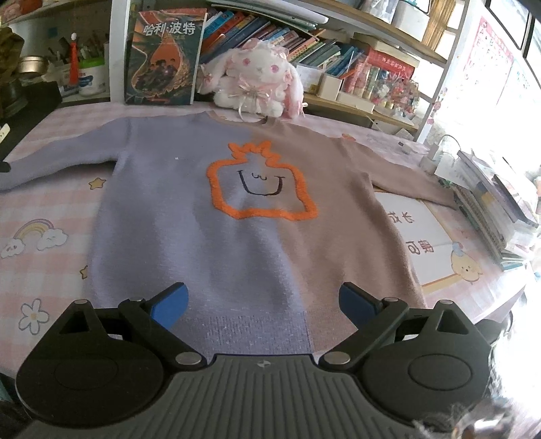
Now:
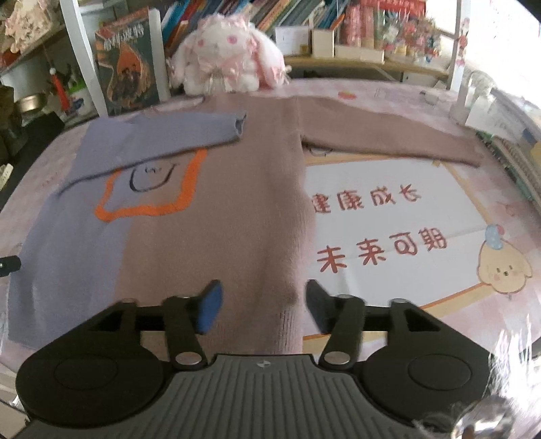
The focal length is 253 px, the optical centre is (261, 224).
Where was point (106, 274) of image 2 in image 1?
[220, 258]
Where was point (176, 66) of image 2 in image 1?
[214, 75]
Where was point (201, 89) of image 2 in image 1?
[233, 103]
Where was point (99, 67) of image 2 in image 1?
[131, 49]
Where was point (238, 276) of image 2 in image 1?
[337, 260]
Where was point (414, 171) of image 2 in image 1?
[406, 203]
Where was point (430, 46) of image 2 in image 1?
[409, 104]
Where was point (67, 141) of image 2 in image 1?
[74, 117]
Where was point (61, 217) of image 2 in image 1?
[113, 196]
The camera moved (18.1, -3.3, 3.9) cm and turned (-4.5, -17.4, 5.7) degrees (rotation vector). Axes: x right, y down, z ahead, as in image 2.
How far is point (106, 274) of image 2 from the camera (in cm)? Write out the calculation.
Same point in image 1: (220, 258)
Lens distortion: too large to triangulate
Depth by eye ≈ 20.0 cm
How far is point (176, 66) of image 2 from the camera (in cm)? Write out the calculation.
Same point in image 1: (214, 75)
Lens distortion: too large to triangulate
Depth by eye ≈ 42.9 cm
